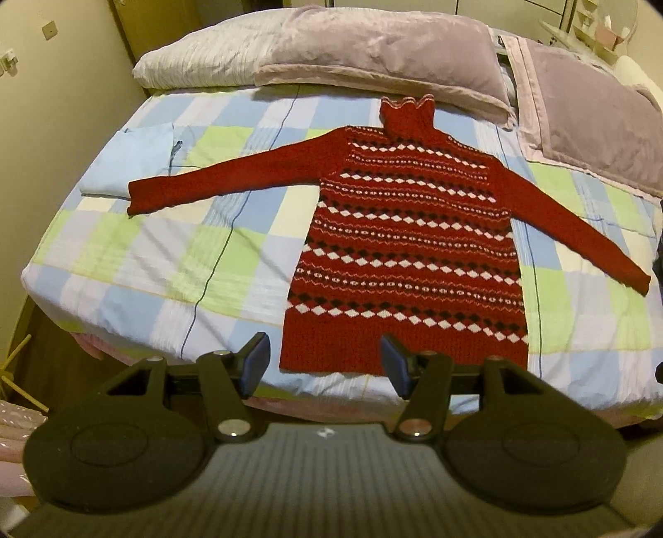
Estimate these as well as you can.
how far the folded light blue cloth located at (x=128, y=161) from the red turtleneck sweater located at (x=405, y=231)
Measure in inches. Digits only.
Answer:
26.7
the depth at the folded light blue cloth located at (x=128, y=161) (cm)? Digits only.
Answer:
63.0
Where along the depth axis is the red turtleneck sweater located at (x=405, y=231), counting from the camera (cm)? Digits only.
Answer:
52.5
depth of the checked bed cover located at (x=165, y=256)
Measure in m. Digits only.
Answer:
0.528
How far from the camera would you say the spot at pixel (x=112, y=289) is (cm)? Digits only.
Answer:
49.5
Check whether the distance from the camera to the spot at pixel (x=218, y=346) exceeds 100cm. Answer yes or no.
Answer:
no
